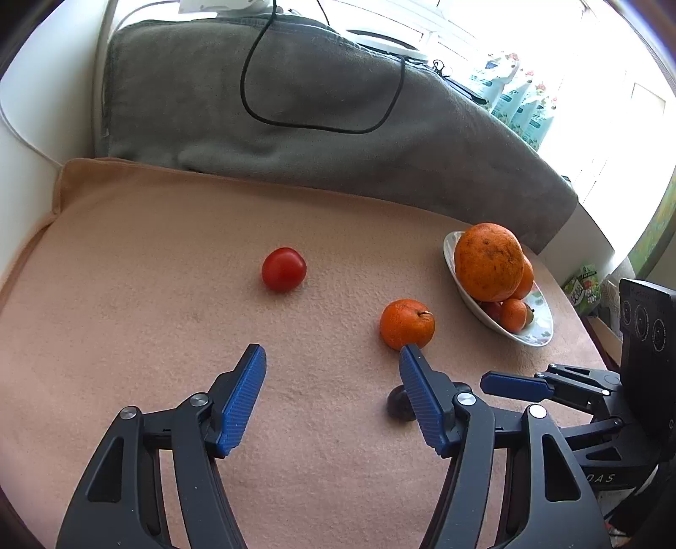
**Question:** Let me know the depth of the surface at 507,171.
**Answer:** About 0.302 metres

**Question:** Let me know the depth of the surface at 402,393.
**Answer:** About 0.142 metres

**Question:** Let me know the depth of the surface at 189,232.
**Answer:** About 0.197 metres

